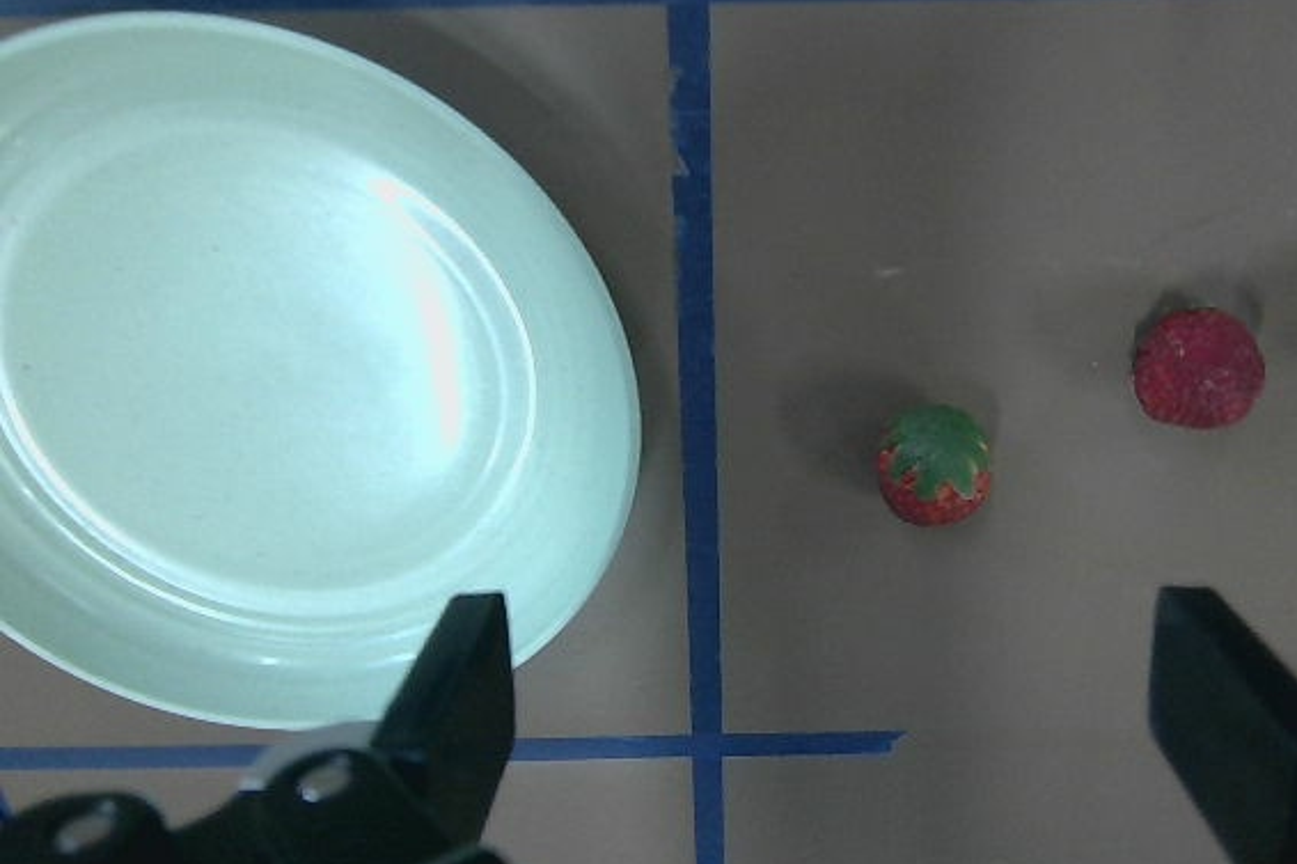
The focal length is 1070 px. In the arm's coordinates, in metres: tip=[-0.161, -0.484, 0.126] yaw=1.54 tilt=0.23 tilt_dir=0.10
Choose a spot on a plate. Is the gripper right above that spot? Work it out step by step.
Plate: at (317, 386)
Going straight down, the gripper lands at: (789, 297)
Offset right in the picture ≈ -0.124 m
Offset up in the picture ≈ -0.019 m
Picture right, in the arm's axes = (cos(yaw), sin(yaw)) = (cos(1.54), sin(1.54)) = (0.031, 1.000)
Picture up, in the arm's axes = (-sin(yaw), cos(yaw)) = (-1.000, 0.031)
Move = offset right × picture right + offset up × picture up = -0.124 × (0.031, 1.000) + (-0.019) × (-1.000, 0.031) = (0.015, -0.125) m
Target = tip + move = (-0.161, -0.484) + (0.015, -0.125) = (-0.146, -0.609) m
Distance to move = √(0.015² + (-0.125)²) = 0.126 m
Lined up (within 0.02 m)? 0.126 ≥ 0.02, so no
